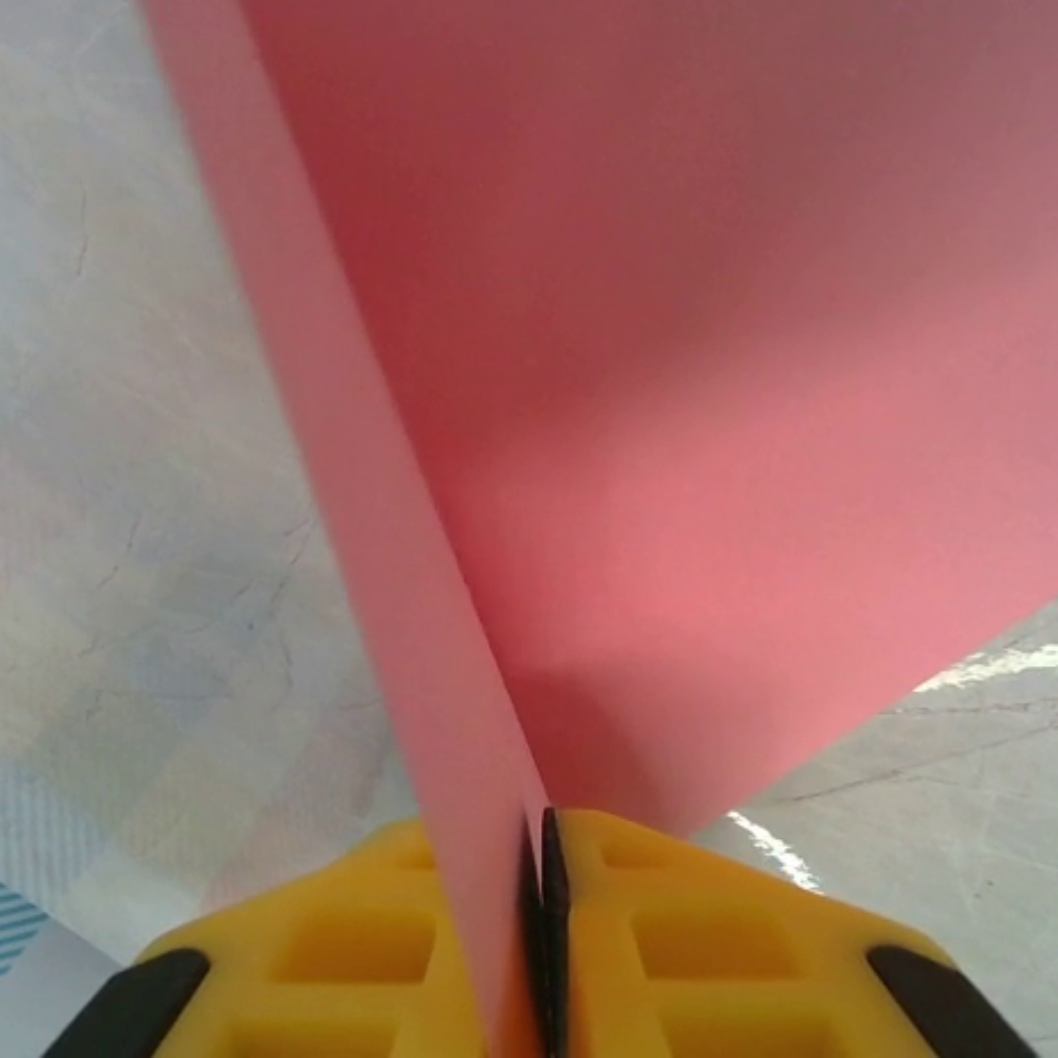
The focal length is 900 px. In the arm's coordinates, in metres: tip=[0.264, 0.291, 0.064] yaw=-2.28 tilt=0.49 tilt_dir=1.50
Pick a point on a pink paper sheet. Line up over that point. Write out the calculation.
Pink paper sheet: pixel (722, 319)
Going straight down, the gripper lands at: (667, 541)
Error right in the picture ≈ 0.003 m
Error up in the picture ≈ 0.035 m
Picture right, in the arm's axes = (cos(yaw), sin(yaw)) = (cos(-2.28), sin(-2.28)) = (-0.651, -0.759)
Picture up, in the arm's axes = (-sin(yaw), cos(yaw)) = (0.759, -0.651)
Move = error right * picture right + error up * picture up = 0.003 * (-0.651, -0.759) + 0.035 * (0.759, -0.651) = (0.025, -0.025) m
New position = tip + move = (0.264, 0.291) + (0.025, -0.025) = (0.289, 0.266) m
Distance to move = sqrt(0.025^2 + (-0.025)^2) = 0.035 m
Lined up before the move (within 0.02 m)? 0.035 >= 0.02, so no
